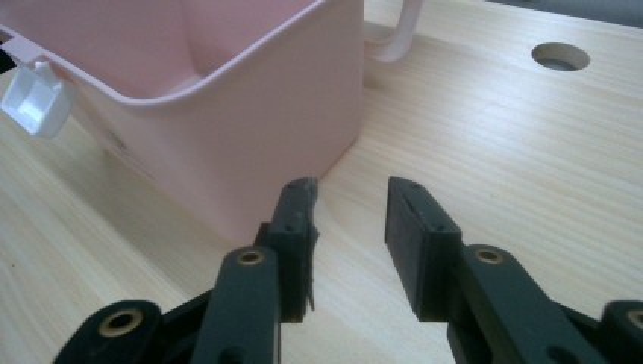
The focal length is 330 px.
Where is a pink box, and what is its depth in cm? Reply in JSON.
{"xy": [208, 85], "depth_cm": 12.8}
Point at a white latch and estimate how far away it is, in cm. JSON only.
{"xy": [37, 100], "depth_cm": 16.6}
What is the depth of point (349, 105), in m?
0.236
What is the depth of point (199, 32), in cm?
32.7
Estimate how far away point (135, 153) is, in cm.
20.3
